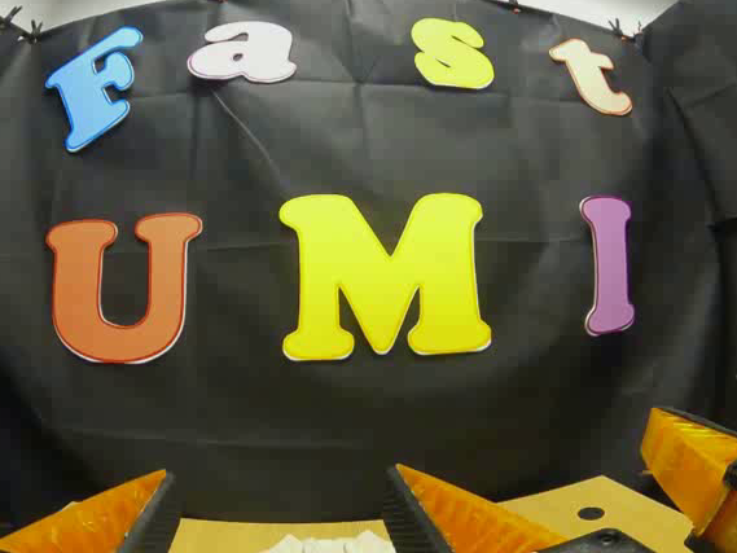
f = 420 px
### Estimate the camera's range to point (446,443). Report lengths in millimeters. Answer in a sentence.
The camera is separated from point (446,443) by 622 millimeters.

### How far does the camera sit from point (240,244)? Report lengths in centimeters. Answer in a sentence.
In this image, the depth of point (240,244) is roughly 62.6 centimeters.

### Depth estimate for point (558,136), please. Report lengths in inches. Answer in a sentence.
Along the camera's viewing axis, point (558,136) is 29.2 inches out.

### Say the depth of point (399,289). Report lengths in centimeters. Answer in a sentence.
In camera coordinates, point (399,289) has a depth of 63.6 centimeters.

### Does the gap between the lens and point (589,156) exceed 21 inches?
Yes

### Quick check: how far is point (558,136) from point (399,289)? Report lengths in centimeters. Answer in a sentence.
Going straight from point (558,136) to point (399,289) covers 50.3 centimeters.

